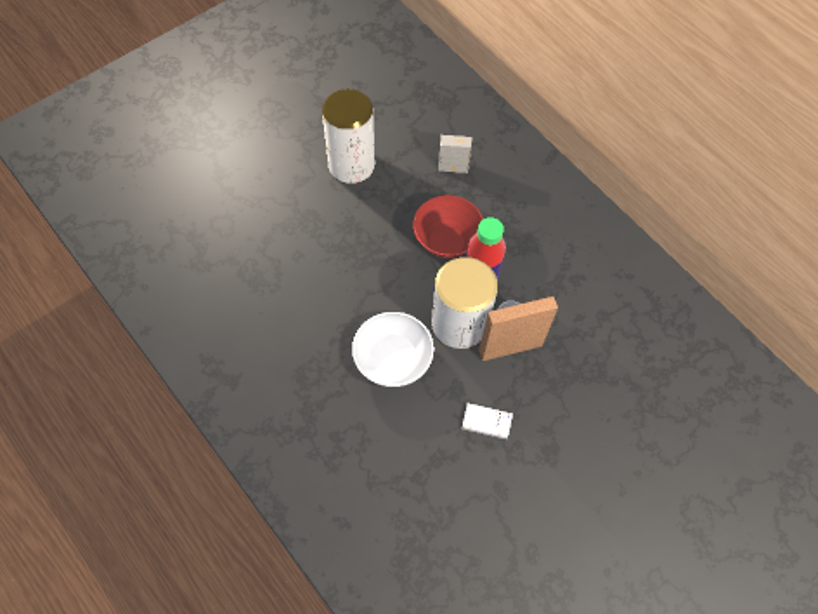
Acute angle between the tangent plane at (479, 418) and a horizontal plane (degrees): 0
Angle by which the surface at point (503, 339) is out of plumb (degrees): 0
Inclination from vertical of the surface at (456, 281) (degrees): 90
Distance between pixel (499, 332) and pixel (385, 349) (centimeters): 16
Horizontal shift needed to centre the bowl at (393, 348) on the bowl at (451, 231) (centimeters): 19
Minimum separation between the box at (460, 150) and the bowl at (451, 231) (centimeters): 7
